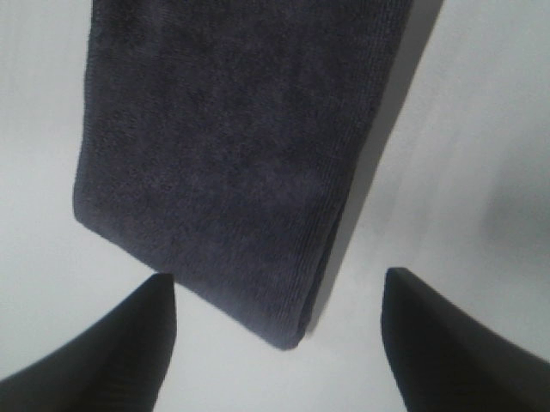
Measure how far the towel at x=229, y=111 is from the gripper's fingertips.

9.3 cm.

